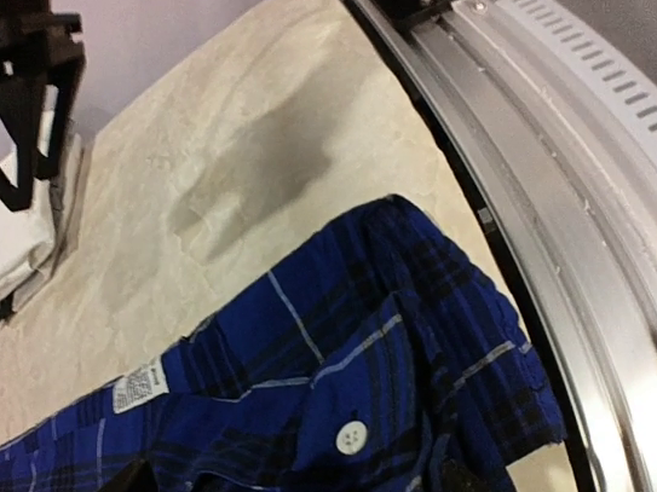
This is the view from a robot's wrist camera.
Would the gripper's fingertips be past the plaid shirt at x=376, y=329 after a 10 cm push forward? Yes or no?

yes

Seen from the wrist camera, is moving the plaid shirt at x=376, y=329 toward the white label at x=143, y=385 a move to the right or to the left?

left

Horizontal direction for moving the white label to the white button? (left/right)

right

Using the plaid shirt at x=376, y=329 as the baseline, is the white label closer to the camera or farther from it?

farther

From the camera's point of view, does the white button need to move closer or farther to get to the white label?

farther

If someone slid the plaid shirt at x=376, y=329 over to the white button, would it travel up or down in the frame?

down

